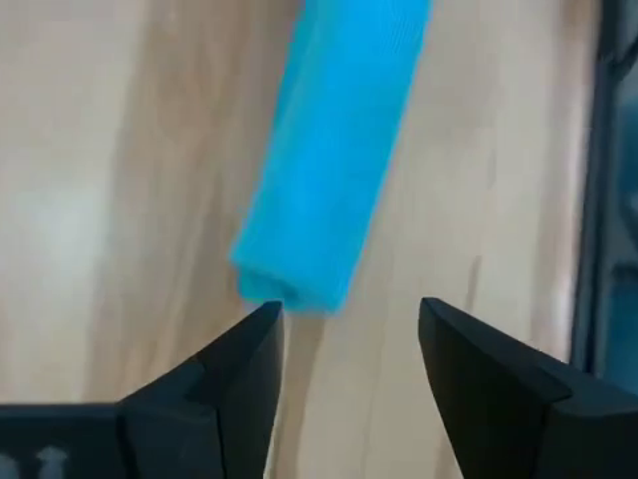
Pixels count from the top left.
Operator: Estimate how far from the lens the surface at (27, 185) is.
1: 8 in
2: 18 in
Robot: 1: 8 in
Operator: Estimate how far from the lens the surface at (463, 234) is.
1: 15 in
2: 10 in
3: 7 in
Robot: 2: 10 in
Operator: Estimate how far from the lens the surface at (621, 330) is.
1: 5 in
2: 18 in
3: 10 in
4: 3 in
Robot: 3: 10 in
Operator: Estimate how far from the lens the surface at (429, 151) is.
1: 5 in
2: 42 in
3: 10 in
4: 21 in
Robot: 3: 10 in
